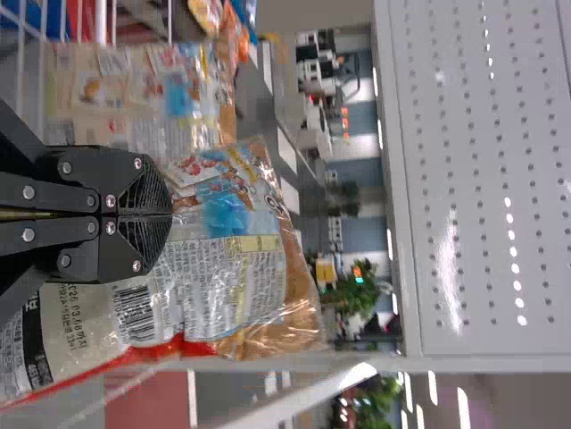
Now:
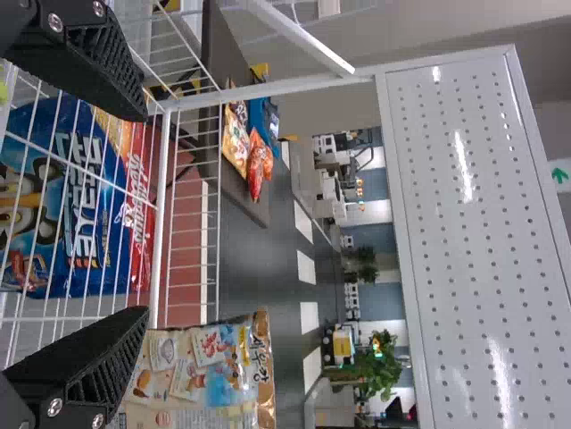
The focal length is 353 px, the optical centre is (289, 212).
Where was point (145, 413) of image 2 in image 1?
[96, 120]
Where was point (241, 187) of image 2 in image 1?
hidden
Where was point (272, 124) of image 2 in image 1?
[249, 4]
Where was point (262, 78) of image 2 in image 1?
out of view
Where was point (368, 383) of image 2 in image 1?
[349, 306]
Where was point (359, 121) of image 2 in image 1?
[346, 18]
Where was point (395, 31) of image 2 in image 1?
out of view
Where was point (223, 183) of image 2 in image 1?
hidden
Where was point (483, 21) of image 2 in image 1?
out of view
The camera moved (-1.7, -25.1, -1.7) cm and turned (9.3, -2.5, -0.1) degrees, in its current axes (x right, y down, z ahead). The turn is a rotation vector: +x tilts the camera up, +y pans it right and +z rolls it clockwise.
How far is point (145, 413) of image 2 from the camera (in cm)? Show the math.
Match in image 1: (96, 120)
Lens distortion: small
Corrected for the turn = (96, 120) rotated by (-9.3, 2.5, 0.1) degrees = (121, 180)
Parallax in y = 180 - 413 = -233 px
Pixels from centre = 180 - 212 = -32 px
Depth = (focal length × move down - pixels from centre × move ahead) / parallax = (353 × (-25.1) - (-32) × (-1.7)) / (-233) = (-8860.3 - 54.4) / (-233) = -8914.7 / (-233) = 38.3 cm
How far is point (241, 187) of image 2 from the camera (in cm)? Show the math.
Match in image 1: hidden, so can't triangulate
Depth ≈ 145.3 cm
